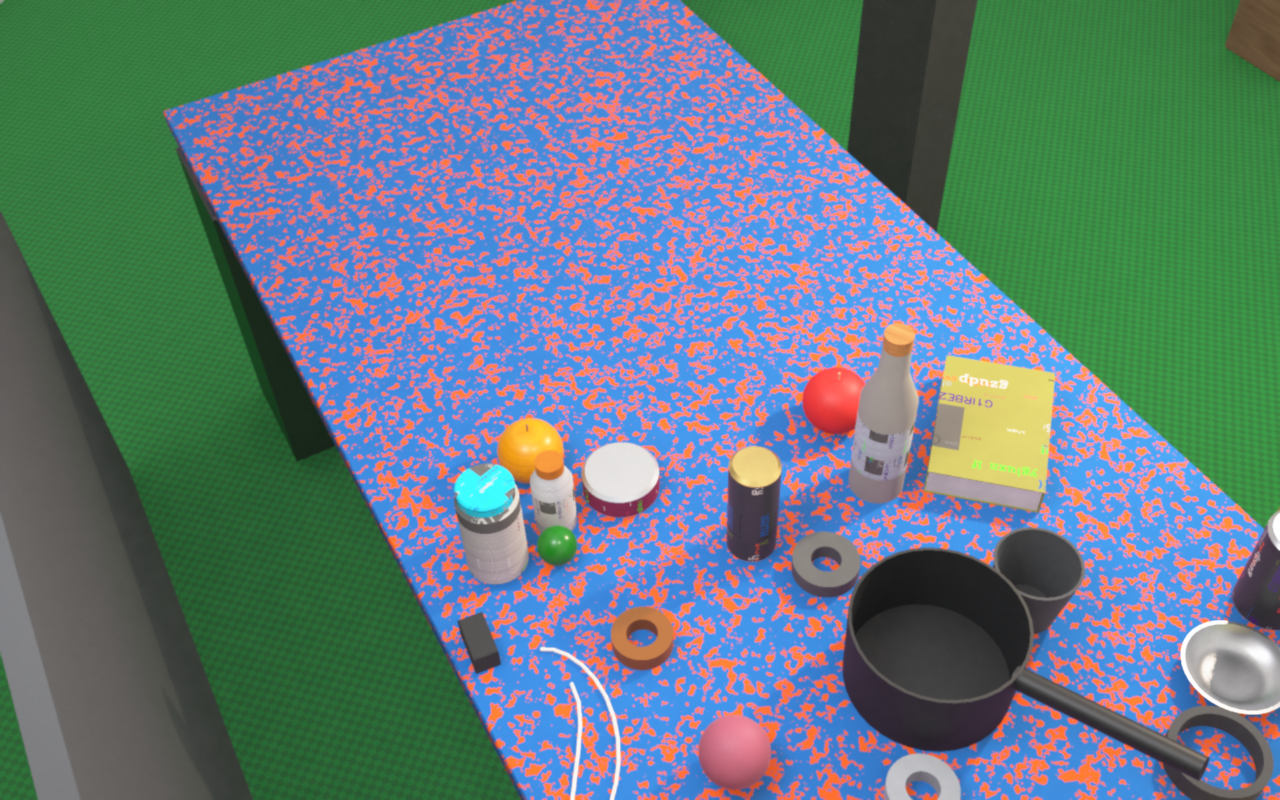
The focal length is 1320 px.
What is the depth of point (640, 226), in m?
1.77
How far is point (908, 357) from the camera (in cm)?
130.0
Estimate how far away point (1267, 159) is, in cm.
292.4
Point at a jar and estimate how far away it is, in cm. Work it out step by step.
Location: (491, 523)
Edges: (460, 530), (522, 517)
Size in the image = sqrt((522 - 460)^2 + (530 - 517)^2) = 63 px
Actual size: about 6.2 cm
Distance = focal length * actual size / size in the image = 1320 * 6.2 / 63 = 129.9 cm
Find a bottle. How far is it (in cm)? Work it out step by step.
Location: (885, 421)
Edges: (858, 408), (915, 417)
Size in the image = sqrt((915 - 858)^2 + (417 - 408)^2) = 58 px
Actual size: about 5.7 cm
Distance = focal length * actual size / size in the image = 1320 * 5.7 / 58 = 129.7 cm
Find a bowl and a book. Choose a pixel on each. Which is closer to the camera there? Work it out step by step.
Bowl: at (1233, 666), depth: about 128.8 cm
Book: at (992, 434), depth: about 145.7 cm
Compare the depths: 128.8 < 145.7
Answer: bowl
